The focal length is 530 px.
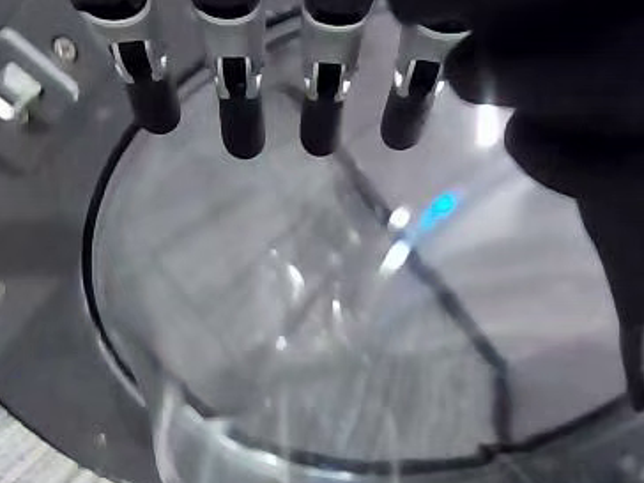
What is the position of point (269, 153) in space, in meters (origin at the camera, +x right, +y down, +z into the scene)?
(-0.022, -0.037, 0.225)

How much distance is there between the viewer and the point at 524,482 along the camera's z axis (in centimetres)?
25.2

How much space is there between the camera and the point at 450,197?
22.0 centimetres

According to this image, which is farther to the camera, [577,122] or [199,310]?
[199,310]

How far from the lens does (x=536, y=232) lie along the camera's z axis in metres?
0.229

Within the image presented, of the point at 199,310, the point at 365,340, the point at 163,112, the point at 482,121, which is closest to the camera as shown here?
the point at 163,112

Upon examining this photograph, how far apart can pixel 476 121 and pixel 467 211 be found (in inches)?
1.67

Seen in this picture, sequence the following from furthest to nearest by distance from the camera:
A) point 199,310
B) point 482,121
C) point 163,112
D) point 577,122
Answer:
point 199,310 → point 482,121 → point 163,112 → point 577,122

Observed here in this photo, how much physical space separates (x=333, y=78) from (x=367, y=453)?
194 millimetres

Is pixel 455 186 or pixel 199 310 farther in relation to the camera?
pixel 199 310

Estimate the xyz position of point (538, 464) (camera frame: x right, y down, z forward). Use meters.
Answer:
(0.102, 0.105, 0.251)

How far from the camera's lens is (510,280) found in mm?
238

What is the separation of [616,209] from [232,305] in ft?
0.701

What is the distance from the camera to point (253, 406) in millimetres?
269

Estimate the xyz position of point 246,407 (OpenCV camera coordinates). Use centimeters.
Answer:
(-3.7, 8.2, 26.9)

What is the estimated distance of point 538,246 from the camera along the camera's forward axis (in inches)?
9.11

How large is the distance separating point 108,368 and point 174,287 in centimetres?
7.3

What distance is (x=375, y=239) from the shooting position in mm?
235

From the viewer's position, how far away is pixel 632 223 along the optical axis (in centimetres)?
6.9

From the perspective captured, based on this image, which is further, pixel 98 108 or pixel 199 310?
pixel 199 310

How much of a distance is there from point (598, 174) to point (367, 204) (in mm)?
162

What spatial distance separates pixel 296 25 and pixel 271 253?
10.3 centimetres

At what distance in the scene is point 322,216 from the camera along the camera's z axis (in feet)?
0.776
